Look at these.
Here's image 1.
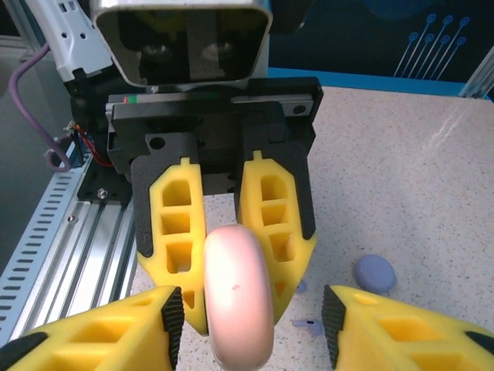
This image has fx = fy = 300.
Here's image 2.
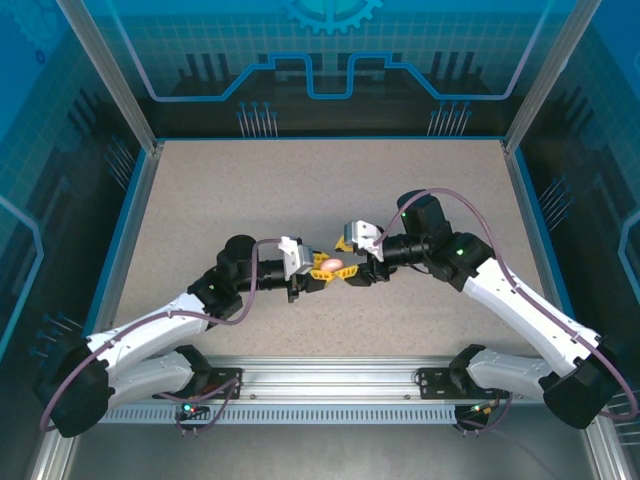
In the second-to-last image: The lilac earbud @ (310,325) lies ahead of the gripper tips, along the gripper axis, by 0.166 m.
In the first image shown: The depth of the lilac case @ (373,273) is 0.373 m.
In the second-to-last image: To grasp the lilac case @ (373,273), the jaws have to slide right.
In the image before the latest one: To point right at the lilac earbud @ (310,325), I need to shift 0.068 m right and 0.214 m down.
